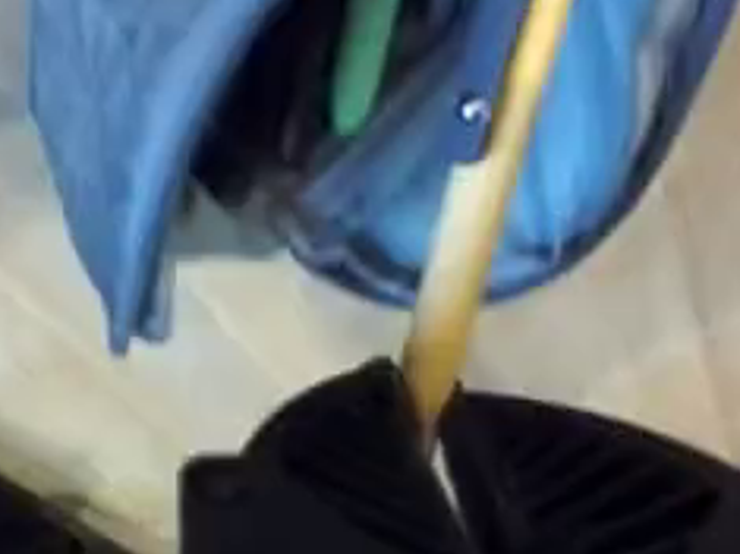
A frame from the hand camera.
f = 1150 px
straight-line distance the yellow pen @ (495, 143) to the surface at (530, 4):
2.0 centimeters
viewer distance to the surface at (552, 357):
46.6 centimeters
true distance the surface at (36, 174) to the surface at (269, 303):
10.2 centimeters
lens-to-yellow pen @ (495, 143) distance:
17.6 centimeters
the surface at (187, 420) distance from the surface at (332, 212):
14.7 centimeters
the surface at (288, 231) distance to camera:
28.9 centimeters
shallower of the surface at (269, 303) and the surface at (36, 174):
The surface at (36, 174)
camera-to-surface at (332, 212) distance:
28.5 centimeters
